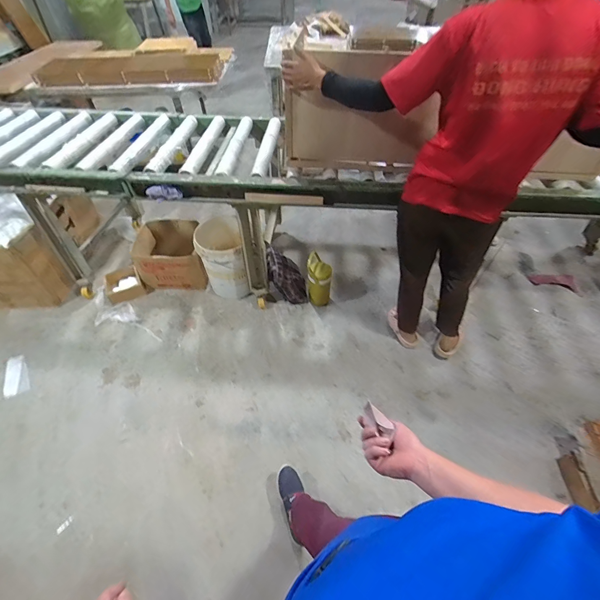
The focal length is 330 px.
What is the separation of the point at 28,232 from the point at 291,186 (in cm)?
133.0

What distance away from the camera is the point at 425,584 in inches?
8.59

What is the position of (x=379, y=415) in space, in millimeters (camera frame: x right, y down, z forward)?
(140, 202, 572)

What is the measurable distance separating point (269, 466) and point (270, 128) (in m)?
1.52

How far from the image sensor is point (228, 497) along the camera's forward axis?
1206mm

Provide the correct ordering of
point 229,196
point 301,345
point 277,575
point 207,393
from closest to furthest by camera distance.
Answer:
1. point 277,575
2. point 229,196
3. point 207,393
4. point 301,345

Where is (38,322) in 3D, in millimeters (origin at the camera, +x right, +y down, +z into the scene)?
(-1398, 122, 1744)

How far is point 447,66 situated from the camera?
76.8cm

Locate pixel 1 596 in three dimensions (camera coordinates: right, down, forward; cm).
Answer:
(-92.9, 92.3, 101.7)

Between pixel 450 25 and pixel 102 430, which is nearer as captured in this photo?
pixel 450 25

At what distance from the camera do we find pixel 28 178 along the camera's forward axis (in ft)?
4.49

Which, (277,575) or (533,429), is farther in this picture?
(533,429)

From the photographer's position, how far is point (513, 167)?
0.96 m

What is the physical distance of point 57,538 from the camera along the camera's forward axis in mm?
1121

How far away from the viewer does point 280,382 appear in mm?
1510

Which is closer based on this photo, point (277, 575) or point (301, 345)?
point (277, 575)

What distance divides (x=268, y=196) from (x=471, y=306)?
47.14 inches

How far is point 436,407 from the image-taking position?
1431mm

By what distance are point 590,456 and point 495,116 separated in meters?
1.23

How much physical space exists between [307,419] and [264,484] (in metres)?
0.30

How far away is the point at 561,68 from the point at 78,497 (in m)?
1.90

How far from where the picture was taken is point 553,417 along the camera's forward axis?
53.97 inches

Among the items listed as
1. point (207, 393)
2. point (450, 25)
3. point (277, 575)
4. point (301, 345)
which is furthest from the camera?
point (301, 345)
